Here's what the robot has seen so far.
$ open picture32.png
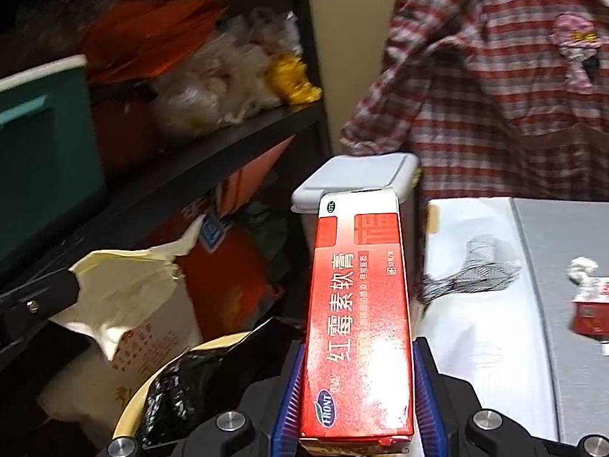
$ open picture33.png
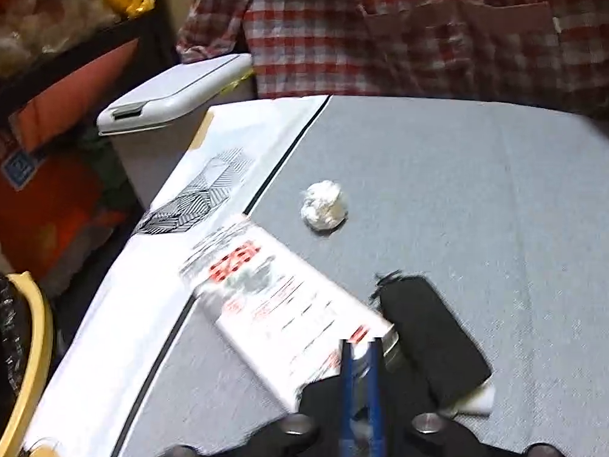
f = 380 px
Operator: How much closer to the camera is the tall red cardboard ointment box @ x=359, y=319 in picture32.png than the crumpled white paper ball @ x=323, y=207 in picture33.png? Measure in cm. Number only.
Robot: 11.3
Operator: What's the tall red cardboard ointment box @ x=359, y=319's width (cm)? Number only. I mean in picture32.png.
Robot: 3.3
